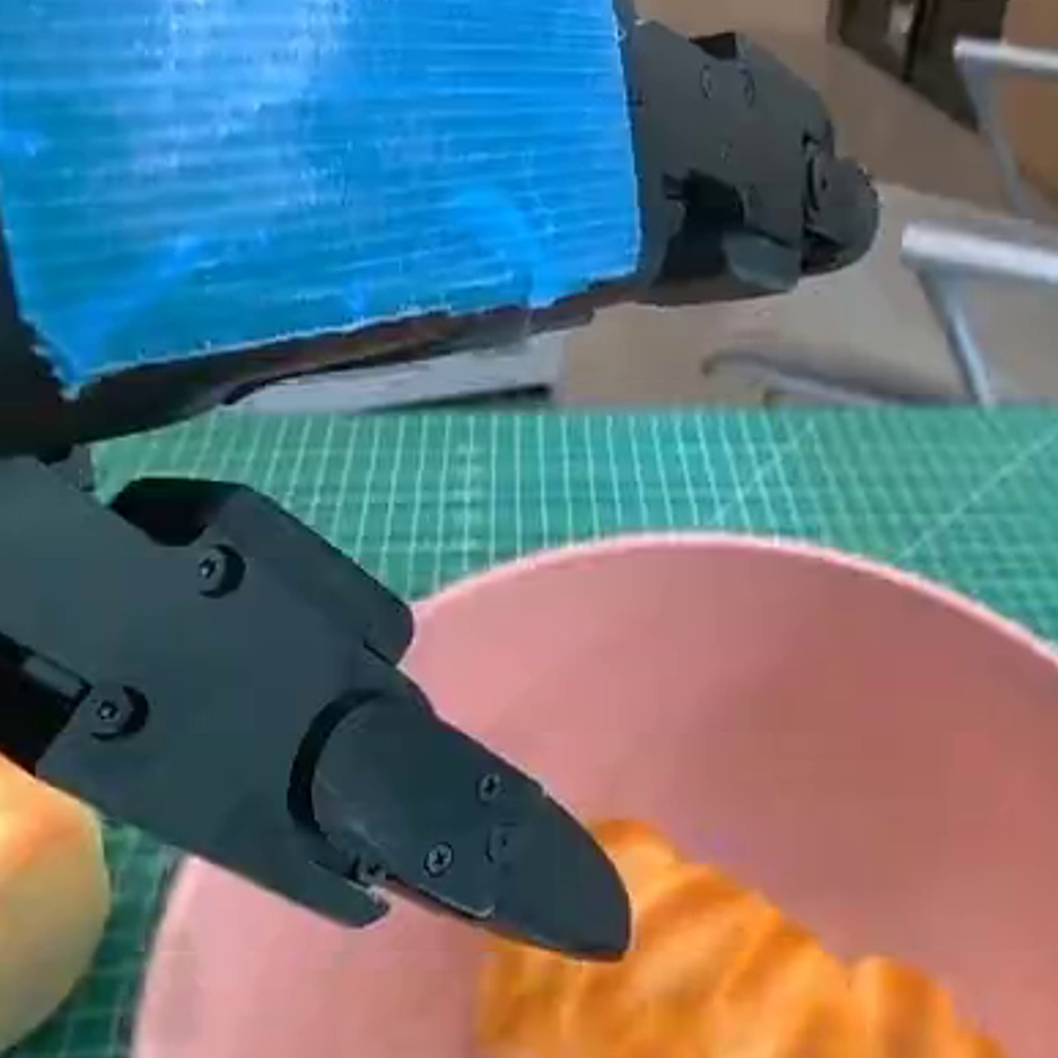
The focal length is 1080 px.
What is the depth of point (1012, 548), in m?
0.42
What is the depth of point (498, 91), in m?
0.08
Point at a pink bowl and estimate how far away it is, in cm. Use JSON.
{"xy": [846, 736], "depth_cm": 27.1}
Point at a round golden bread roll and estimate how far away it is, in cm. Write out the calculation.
Location: (723, 1018)
Edges: (482, 974), (919, 974)
Apparent size = 919 - 482 = 437 px
Physical size ≈ 9.3 cm
Depth = focal length * physical size / apparent size = 1080 * 9.3 / 437 = 23.0 cm
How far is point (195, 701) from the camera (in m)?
0.08
